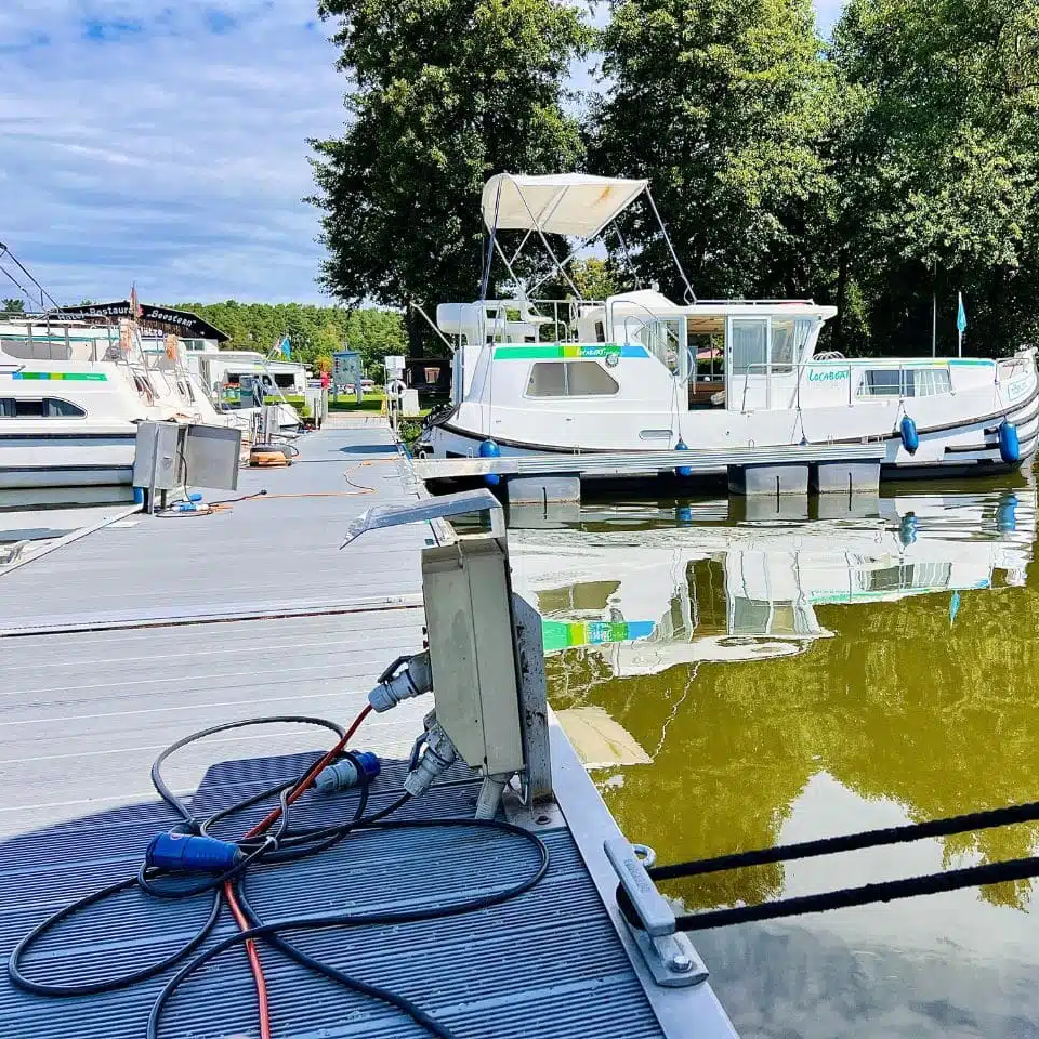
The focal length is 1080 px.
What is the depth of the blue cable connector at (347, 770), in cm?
311.5
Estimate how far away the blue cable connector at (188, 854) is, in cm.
263.3
